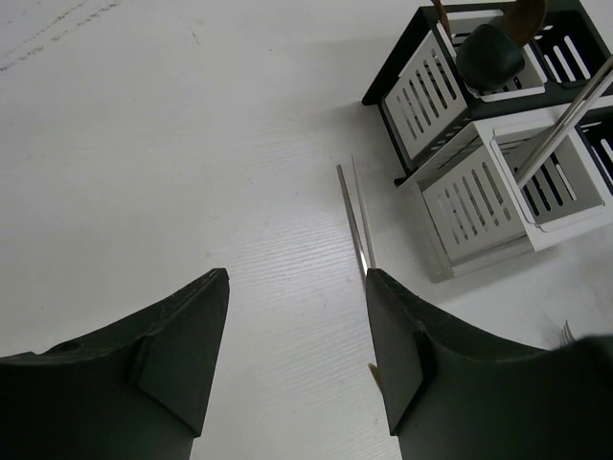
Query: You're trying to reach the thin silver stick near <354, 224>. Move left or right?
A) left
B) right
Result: B)
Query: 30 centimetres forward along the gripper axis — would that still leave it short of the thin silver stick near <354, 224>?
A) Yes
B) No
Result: B)
